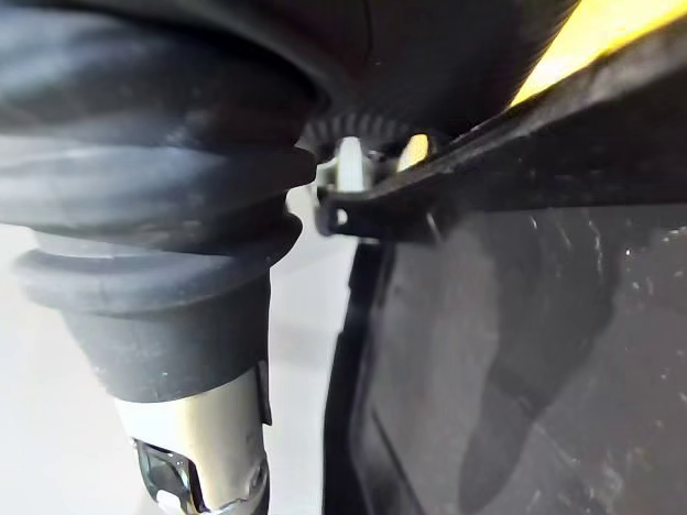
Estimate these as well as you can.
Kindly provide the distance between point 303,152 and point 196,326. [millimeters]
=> 42 millimetres.
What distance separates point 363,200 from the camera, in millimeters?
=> 129 millimetres.
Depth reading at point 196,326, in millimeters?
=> 67 millimetres.
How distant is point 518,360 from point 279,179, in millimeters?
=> 58 millimetres.
